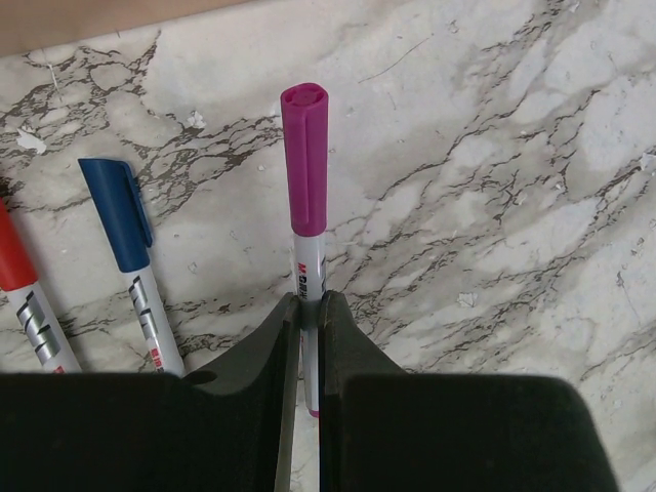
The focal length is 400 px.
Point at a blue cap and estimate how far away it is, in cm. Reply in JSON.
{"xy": [110, 179], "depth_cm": 13.6}
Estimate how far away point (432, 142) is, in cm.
17.6
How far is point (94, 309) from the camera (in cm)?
15.4
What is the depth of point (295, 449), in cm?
7.5
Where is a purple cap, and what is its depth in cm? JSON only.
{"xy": [303, 103], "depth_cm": 9.8}
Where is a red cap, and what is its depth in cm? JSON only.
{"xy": [16, 271], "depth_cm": 13.6}
